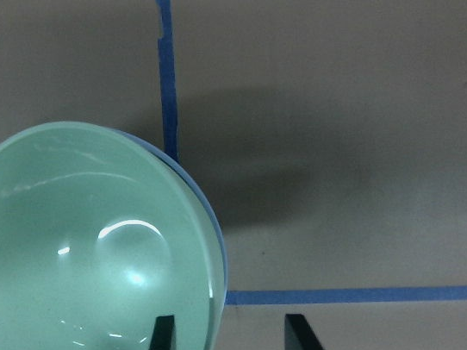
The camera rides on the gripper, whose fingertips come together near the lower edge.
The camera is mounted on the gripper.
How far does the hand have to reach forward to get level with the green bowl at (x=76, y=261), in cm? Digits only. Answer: 10.0
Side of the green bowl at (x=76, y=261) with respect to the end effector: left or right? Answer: left
